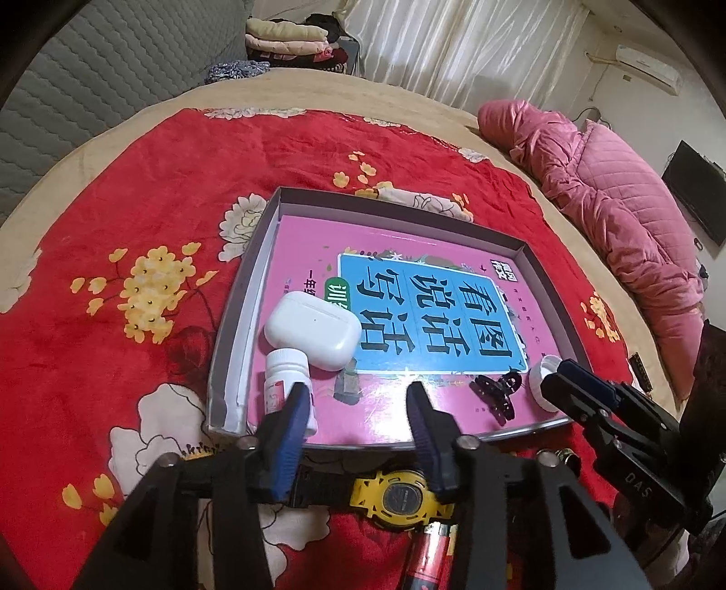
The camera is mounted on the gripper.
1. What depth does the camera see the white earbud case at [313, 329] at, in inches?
About 6.6 inches.
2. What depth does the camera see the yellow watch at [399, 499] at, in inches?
About 5.4 inches.
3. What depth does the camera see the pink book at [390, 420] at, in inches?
About 6.5 inches.
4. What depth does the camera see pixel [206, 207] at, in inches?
About 9.3 inches.
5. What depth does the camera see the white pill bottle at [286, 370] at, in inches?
About 5.6 inches.
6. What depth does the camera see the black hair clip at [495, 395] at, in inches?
About 7.3 inches.
